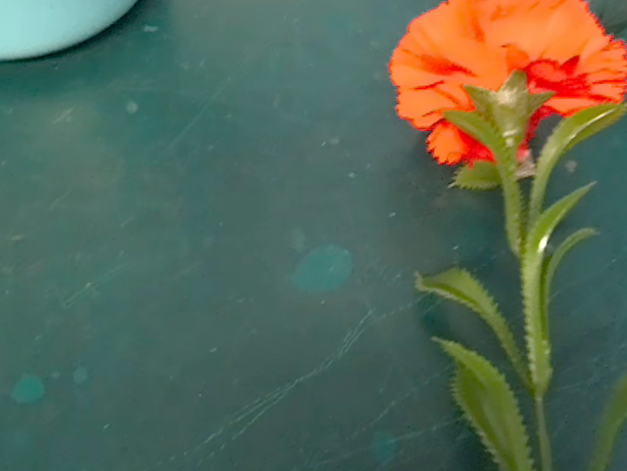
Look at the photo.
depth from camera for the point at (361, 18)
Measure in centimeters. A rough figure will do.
Depth: 27 cm.
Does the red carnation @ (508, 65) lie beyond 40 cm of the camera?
no
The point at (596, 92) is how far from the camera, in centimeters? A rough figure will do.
Approximately 19 cm.
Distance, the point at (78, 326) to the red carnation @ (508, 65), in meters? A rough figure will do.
roughly 0.15 m
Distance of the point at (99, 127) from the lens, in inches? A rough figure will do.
9 in or so.
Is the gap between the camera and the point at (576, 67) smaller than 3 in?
no
